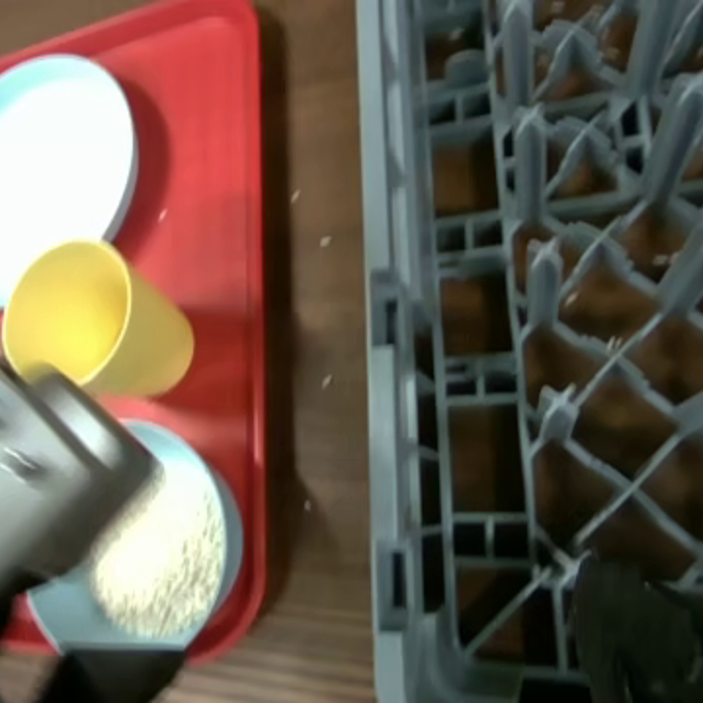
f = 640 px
[request] To drag the red tray at column 180, row 47 toward the middle of the image, which side of it do you hold, left or right?
[reply] right
[request] Of the gripper's left or right sides in the wrist camera view, which one lacks the yellow cup at column 92, row 323?
[reply] right
[request] From the camera's view, to which side is the gripper displaced from the yellow cup at column 92, row 323, left or right?
[reply] right
